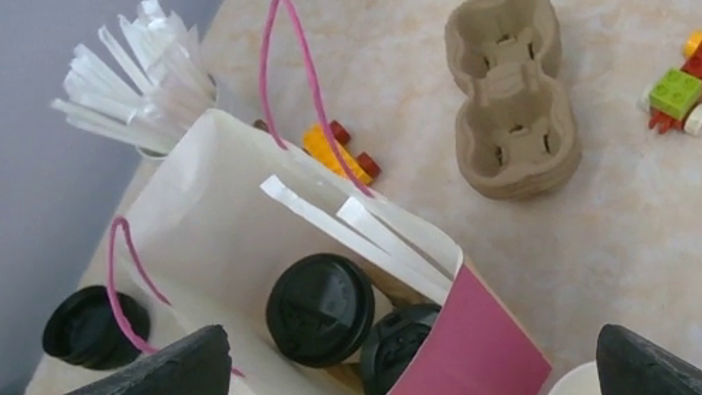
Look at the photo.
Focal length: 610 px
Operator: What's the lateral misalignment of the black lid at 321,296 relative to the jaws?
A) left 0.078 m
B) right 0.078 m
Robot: A
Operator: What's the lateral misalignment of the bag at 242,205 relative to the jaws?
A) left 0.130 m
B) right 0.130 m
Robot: A
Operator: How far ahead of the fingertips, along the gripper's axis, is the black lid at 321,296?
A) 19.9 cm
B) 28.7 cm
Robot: A
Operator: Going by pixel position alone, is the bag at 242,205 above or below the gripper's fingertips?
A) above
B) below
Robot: A
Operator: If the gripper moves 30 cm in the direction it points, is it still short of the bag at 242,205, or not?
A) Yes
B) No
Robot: B
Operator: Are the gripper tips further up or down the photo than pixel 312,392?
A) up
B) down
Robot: A
